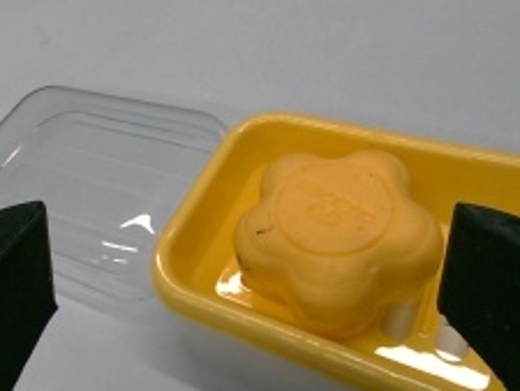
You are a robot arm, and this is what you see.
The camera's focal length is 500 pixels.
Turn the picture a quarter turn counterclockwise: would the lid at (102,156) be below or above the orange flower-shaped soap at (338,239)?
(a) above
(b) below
b
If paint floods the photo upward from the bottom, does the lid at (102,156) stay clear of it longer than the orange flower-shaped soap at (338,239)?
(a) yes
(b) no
a
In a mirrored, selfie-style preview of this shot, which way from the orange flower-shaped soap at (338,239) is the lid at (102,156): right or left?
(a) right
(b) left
a
